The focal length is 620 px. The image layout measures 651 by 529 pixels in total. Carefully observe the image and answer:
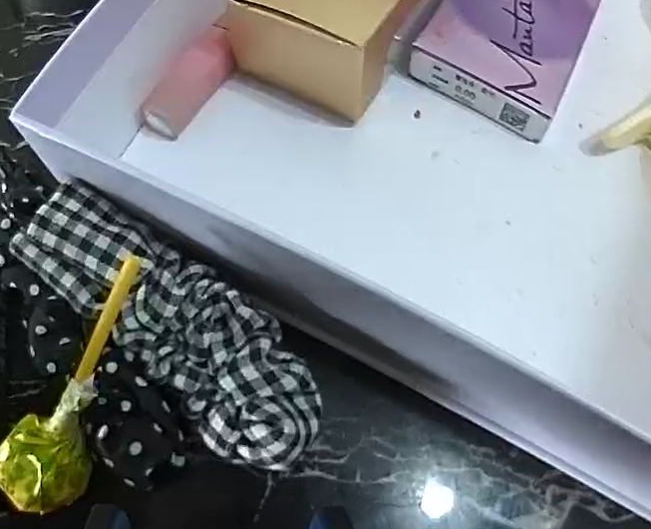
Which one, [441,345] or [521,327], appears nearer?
[441,345]

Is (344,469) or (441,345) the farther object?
(344,469)

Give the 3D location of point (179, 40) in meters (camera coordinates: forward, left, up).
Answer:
(0.188, 0.044, 0.074)

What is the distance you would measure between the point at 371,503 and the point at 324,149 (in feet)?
0.349

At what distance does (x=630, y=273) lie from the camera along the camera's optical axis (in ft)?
0.590

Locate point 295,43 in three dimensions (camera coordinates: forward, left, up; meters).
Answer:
(0.171, 0.007, 0.065)

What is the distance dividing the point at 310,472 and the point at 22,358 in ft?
0.296

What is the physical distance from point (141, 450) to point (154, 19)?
124mm

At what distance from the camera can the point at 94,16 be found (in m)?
0.145

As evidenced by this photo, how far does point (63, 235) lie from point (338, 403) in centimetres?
8.6

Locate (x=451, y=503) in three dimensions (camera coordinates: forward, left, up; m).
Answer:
(0.157, -0.036, -0.063)

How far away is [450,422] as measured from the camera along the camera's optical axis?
0.165m

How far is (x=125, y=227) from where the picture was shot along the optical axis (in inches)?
5.88

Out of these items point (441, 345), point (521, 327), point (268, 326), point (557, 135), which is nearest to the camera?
point (441, 345)

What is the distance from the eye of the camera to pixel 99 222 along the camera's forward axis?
0.147 meters

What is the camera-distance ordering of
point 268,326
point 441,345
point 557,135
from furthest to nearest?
1. point 557,135
2. point 268,326
3. point 441,345

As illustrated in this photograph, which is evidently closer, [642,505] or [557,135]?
[642,505]

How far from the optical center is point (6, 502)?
0.141 meters

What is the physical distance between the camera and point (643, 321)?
17.4cm

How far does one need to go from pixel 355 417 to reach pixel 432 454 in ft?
0.078

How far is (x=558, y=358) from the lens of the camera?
0.557 ft

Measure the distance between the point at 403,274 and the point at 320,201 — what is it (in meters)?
0.033

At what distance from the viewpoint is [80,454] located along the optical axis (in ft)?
0.458
